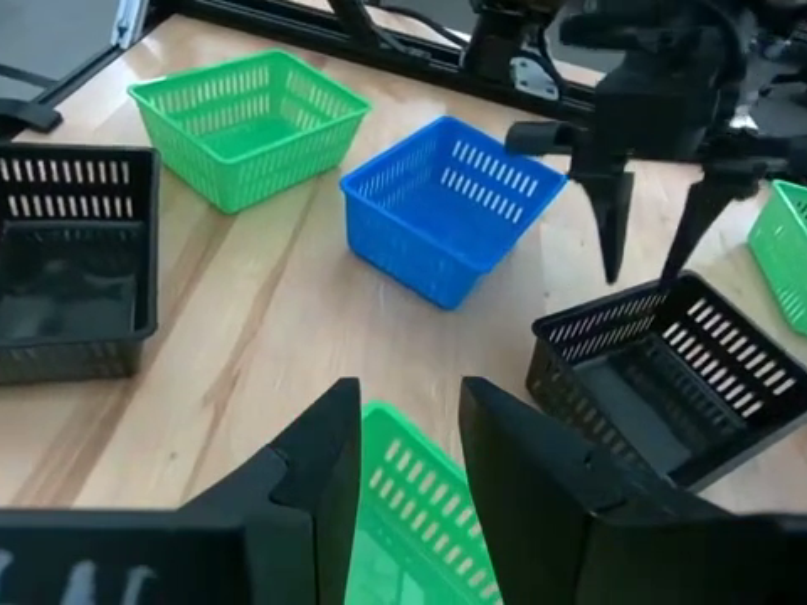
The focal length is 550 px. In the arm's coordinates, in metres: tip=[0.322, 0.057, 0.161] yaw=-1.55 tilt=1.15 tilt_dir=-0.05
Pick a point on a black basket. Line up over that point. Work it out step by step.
Black basket: pixel (21, 305)
Where the gripper would land: below the picture
Gap right in the picture ≈ -0.181 m
Gap up in the picture ≈ 0.153 m
Picture right, in the arm's axes = (cos(yaw), sin(yaw)) = (cos(-1.55), sin(-1.55)) = (0.021, -1.000)
Picture up, in the arm's axes = (-sin(yaw), cos(yaw)) = (1.000, 0.021)
Move = gap right * picture right + gap up * picture up = -0.181 * (0.021, -1.000) + 0.153 * (1.000, 0.021) = (0.149, 0.184) m
New position = tip + move = (0.322, 0.057) + (0.149, 0.184) = (0.471, 0.241) m
Distance to move = sqrt(0.149^2 + 0.184^2) = 0.237 m
Already lined up (within 0.02 m)? 0.237 >= 0.02, so no
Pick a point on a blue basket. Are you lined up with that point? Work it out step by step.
Blue basket: pixel (446, 195)
Where the gripper would land: below the picture
Gap right in the picture ≈ 0.088 m
Gap up in the picture ≈ 0.328 m
Picture right, in the arm's axes = (cos(yaw), sin(yaw)) = (cos(-1.55), sin(-1.55)) = (0.021, -1.000)
Picture up, in the arm's axes = (-sin(yaw), cos(yaw)) = (1.000, 0.021)
Move = gap right * picture right + gap up * picture up = 0.088 * (0.021, -1.000) + 0.328 * (1.000, 0.021) = (0.330, -0.081) m
New position = tip + move = (0.322, 0.057) + (0.330, -0.081) = (0.652, -0.024) m
Distance to move = sqrt(0.330^2 + (-0.081)^2) = 0.340 m
Lined up (within 0.02 m)? 0.340 >= 0.02, so no
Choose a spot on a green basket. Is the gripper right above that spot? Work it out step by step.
Green basket: pixel (251, 120)
Where the gripper would land: below the picture
Gap right in the picture ≈ -0.084 m
Gap up in the picture ≈ 0.389 m
Picture right, in the arm's axes = (cos(yaw), sin(yaw)) = (cos(-1.55), sin(-1.55)) = (0.021, -1.000)
Picture up, in the arm's axes = (-sin(yaw), cos(yaw)) = (1.000, 0.021)
Move = gap right * picture right + gap up * picture up = -0.084 * (0.021, -1.000) + 0.389 * (1.000, 0.021) = (0.387, 0.092) m
New position = tip + move = (0.322, 0.057) + (0.387, 0.092) = (0.709, 0.149) m
Distance to move = sqrt(0.387^2 + 0.092^2) = 0.398 m
Lined up (within 0.02 m)? 0.398 >= 0.02, so no
